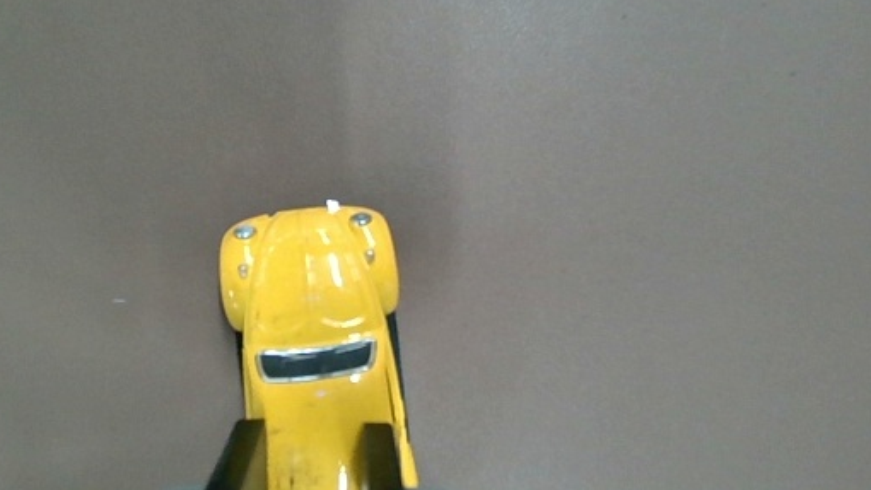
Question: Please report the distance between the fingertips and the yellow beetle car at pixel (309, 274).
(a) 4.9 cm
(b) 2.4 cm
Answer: (a) 4.9 cm

